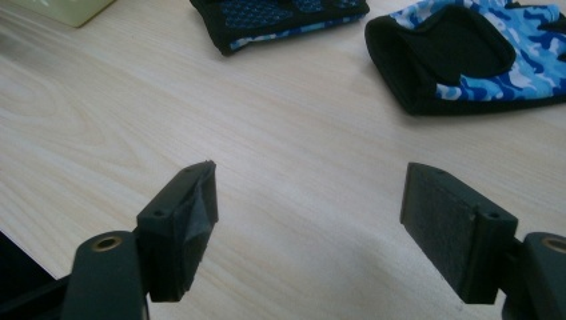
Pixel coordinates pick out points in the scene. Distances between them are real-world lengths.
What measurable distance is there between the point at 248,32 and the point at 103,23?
0.404 ft

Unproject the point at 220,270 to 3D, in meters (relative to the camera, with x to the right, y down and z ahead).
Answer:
(-0.027, 0.048, 0.128)

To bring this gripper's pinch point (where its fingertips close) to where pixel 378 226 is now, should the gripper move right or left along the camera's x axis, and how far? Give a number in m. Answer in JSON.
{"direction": "right", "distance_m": 0.035}

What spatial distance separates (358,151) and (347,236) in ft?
0.15

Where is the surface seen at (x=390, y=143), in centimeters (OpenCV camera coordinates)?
(5.7, -0.9, 15.2)

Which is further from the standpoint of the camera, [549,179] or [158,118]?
[158,118]

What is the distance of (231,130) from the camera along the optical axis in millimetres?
164

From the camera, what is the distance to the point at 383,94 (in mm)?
168

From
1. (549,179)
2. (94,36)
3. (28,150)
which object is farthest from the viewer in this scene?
(94,36)

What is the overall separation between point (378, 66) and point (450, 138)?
57 millimetres

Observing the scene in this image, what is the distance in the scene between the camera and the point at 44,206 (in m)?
0.15

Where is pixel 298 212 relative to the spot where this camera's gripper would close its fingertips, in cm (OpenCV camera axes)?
(-0.1, 1.6, 2.5)

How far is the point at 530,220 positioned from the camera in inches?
5.08

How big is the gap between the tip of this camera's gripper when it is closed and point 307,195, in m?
0.03

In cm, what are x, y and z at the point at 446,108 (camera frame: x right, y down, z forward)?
(8.6, -2.7, 15.0)

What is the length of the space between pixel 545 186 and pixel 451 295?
7.3 centimetres

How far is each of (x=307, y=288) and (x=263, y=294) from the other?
1.9 centimetres

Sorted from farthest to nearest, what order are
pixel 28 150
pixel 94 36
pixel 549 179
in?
pixel 94 36 → pixel 28 150 → pixel 549 179

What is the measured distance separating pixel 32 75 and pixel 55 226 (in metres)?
0.12

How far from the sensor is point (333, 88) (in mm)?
173

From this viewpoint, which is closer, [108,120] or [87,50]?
[108,120]

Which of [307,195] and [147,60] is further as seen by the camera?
[147,60]

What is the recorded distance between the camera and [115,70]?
0.20m

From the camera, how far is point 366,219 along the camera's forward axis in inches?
5.23

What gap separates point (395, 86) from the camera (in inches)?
6.30

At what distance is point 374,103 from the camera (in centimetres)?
16.5

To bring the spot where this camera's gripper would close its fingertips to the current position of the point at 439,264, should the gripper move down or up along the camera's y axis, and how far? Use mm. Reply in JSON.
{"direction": "down", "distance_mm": 21}
